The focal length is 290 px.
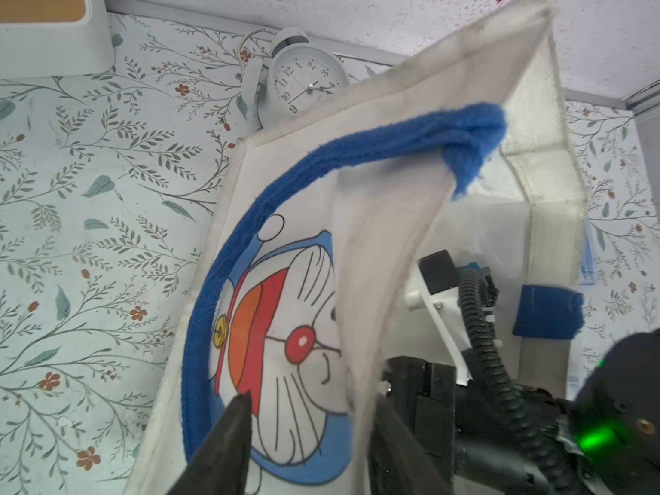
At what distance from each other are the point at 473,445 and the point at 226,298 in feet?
0.540

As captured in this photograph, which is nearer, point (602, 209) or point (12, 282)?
point (12, 282)

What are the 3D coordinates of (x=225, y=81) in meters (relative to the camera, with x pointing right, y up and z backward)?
(-0.135, 0.199, -0.359)

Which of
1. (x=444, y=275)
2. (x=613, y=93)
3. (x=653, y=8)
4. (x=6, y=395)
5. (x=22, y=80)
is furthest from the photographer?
(x=613, y=93)

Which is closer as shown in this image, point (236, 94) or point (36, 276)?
point (36, 276)

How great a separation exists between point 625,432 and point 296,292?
0.532 ft

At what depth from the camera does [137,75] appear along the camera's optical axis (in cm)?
32.5

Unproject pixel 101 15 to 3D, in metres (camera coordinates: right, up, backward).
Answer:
(-0.242, 0.231, -0.288)

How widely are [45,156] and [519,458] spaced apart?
46.1 cm

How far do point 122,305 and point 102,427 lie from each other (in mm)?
107

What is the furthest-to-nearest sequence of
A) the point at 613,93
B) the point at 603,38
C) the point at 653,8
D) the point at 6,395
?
the point at 613,93
the point at 603,38
the point at 653,8
the point at 6,395

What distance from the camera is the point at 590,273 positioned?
0.460 metres

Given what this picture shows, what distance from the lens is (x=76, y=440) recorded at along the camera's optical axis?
0.253 meters

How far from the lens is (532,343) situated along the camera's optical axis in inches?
10.29

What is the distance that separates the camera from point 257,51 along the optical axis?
38.1 centimetres

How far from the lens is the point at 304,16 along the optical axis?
1.306 ft

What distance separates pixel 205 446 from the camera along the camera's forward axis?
0.068 meters

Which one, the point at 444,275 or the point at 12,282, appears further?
the point at 12,282

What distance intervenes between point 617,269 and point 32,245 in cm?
78.7

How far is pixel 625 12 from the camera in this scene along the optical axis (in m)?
0.448

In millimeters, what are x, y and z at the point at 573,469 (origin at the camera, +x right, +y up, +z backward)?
(127, -108, -158)

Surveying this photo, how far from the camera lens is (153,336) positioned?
11.25 inches

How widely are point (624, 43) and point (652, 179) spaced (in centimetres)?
23.0
